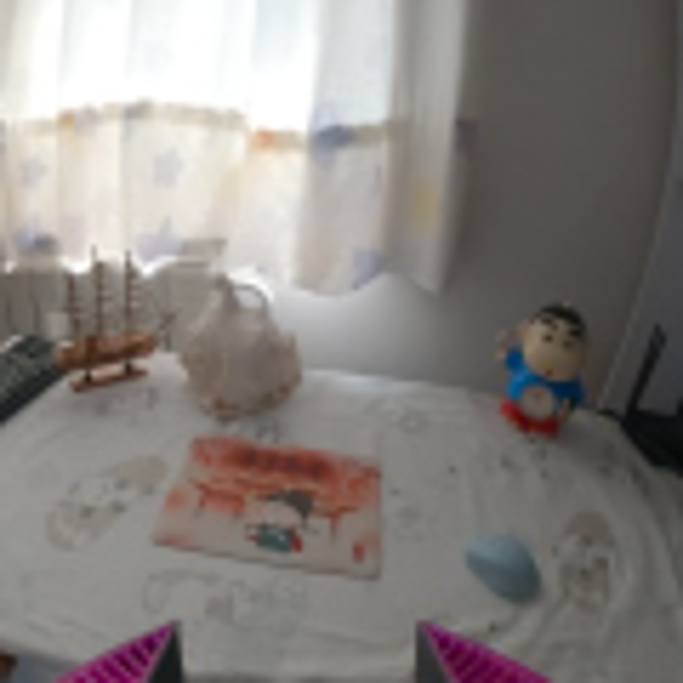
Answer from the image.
lens-to-point at (139, 441) distance (centimeters): 64.5
point-to-point distance the point at (59, 503)–the point at (196, 236) (centimeters): 66.4
camera-to-point at (589, 128) distance (centimeters): 87.5
